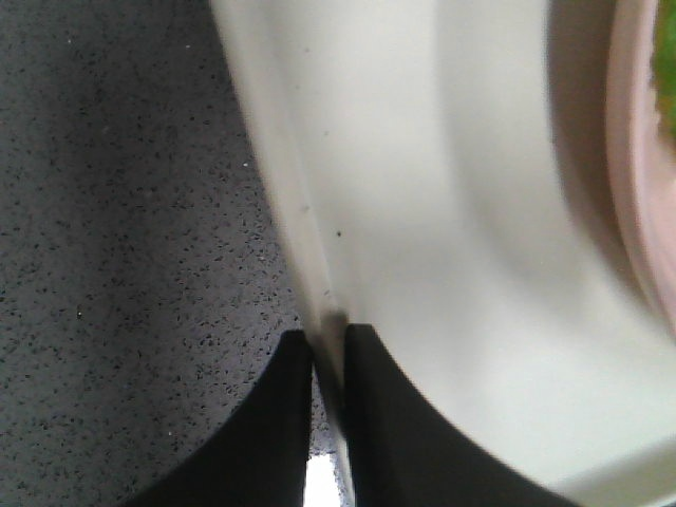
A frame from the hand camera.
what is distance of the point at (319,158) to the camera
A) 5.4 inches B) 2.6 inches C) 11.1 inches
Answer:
A
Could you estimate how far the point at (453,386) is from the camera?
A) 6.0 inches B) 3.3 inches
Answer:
A
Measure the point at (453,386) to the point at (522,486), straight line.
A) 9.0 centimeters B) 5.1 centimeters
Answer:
A
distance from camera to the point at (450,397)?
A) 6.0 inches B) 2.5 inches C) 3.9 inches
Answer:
A
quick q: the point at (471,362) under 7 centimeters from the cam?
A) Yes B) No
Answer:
B
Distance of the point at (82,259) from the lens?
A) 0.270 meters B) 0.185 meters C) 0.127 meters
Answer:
A
